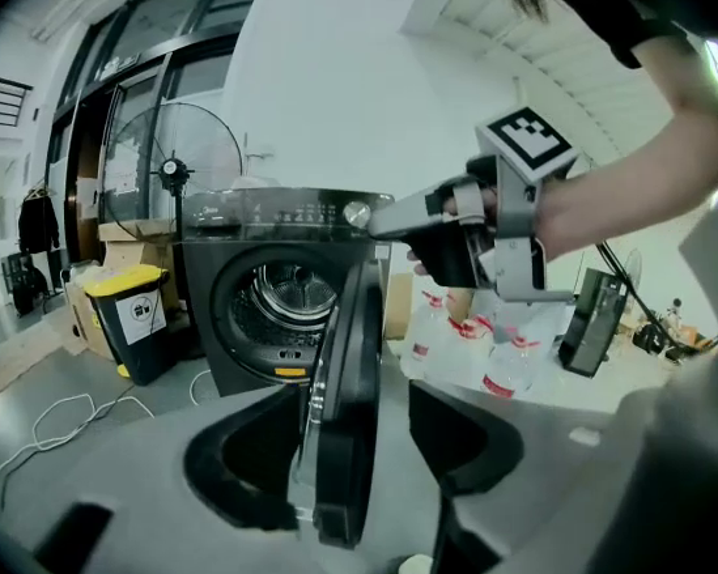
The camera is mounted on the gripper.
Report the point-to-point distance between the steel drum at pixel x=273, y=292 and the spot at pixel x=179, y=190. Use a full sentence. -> Between the steel drum at pixel x=273, y=292 and the spot at pixel x=179, y=190, the distance is 80.7 centimetres.
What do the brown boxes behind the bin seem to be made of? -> Cardboard
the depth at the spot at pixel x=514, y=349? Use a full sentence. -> Looking through the camera, the spot at pixel x=514, y=349 is about 90.0 centimetres away.
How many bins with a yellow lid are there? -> One
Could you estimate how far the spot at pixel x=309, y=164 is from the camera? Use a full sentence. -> Looking through the camera, the spot at pixel x=309, y=164 is about 108.1 centimetres away.
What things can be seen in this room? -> A front-loading laundry machine, a fan, a lidded bin, clear bottles, cardboard boxes, cables and a person's arm with a gripper device
